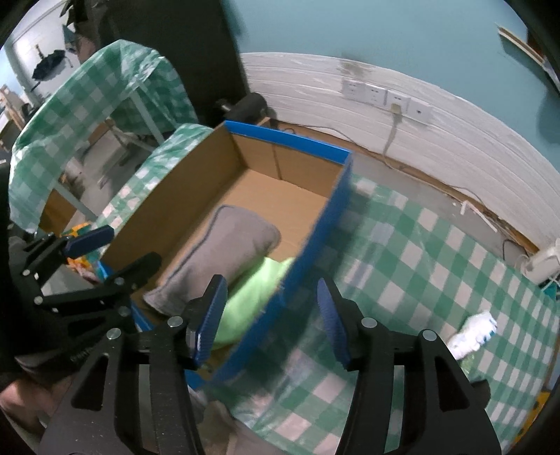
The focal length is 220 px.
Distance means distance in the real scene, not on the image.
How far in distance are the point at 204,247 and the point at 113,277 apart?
193 mm

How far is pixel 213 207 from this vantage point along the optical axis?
0.383 meters

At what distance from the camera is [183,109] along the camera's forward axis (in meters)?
0.560

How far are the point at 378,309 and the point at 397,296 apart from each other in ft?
0.111

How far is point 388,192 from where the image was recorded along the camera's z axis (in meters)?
0.307

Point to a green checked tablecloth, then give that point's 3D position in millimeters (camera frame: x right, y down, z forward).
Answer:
[420,266], at (213, 56, 252)

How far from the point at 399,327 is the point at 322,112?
0.872 m

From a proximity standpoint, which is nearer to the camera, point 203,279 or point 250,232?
point 203,279

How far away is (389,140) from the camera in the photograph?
72.5 cm

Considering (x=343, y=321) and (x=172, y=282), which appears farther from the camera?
(x=172, y=282)

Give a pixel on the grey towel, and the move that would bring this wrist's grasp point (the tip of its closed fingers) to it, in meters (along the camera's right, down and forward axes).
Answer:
(223, 252), offset (-0.064, -0.002, 0.153)

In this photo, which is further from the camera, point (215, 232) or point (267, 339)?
point (215, 232)

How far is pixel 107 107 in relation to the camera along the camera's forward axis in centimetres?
37.7

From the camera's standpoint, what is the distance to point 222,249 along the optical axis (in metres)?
0.286

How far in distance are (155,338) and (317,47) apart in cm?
88.0

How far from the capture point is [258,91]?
923 millimetres

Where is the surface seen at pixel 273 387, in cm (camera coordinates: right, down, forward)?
(0.4, 19.7, 21.1)

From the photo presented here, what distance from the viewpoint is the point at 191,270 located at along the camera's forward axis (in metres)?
0.262

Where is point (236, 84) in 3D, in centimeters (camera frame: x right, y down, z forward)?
(-16.3, -68.1, 86.5)

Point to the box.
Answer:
[314, 245]
